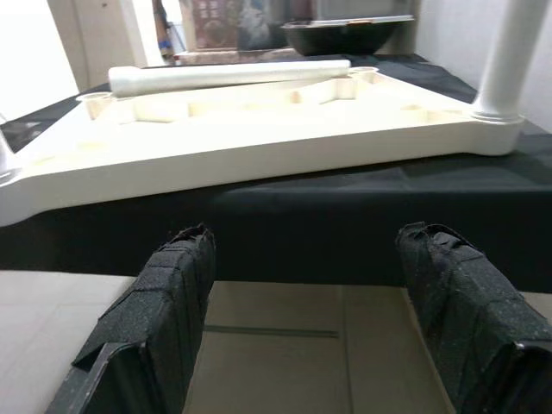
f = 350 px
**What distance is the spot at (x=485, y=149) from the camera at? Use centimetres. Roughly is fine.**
30 centimetres.

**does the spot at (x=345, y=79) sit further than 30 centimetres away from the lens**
Yes.

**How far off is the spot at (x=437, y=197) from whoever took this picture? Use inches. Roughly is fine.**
10 inches.

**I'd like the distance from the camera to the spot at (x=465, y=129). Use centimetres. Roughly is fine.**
29 centimetres.

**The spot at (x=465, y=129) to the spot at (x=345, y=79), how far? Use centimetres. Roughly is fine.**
26 centimetres.

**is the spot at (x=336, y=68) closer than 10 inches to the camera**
No.

